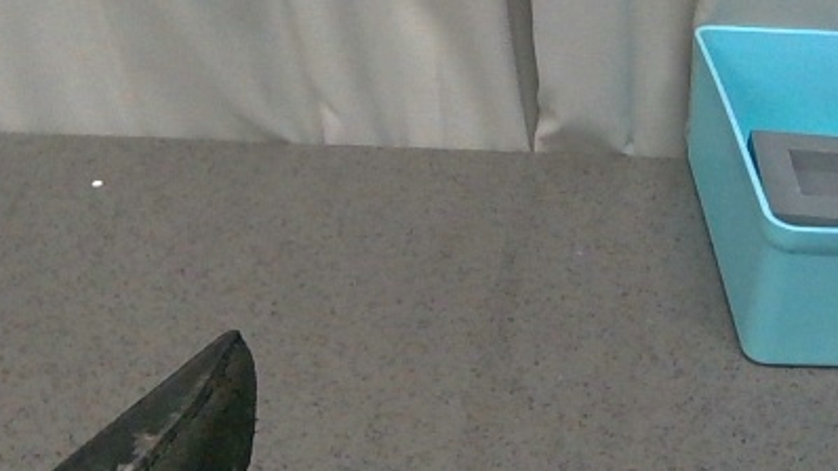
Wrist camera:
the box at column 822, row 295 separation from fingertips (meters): 0.363
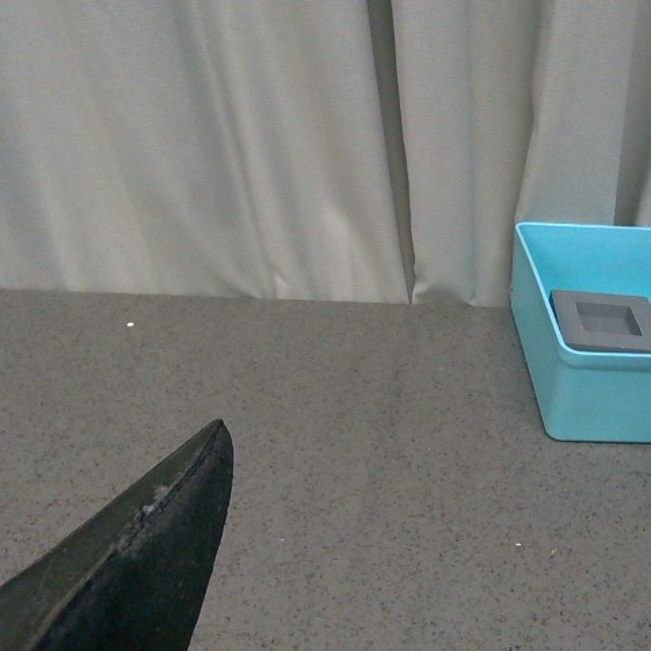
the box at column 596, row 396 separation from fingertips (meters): 0.364
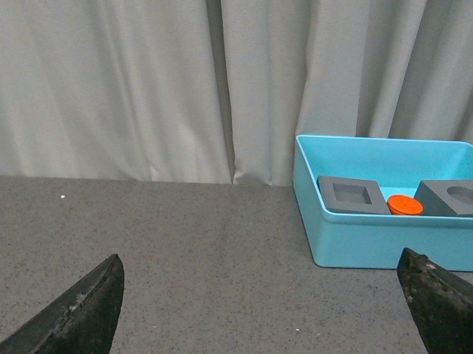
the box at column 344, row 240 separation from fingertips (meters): 0.364
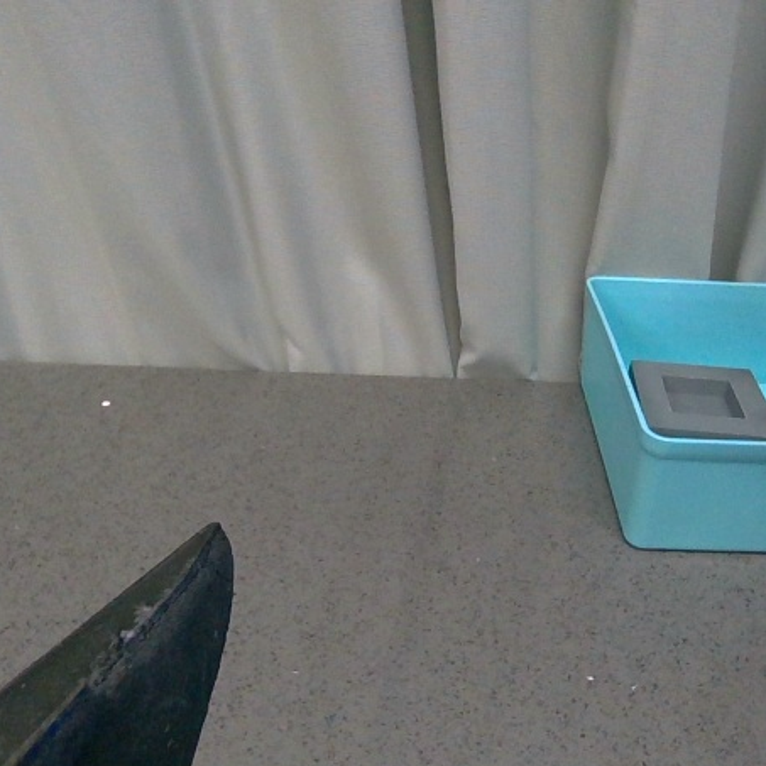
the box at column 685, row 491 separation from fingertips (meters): 0.362
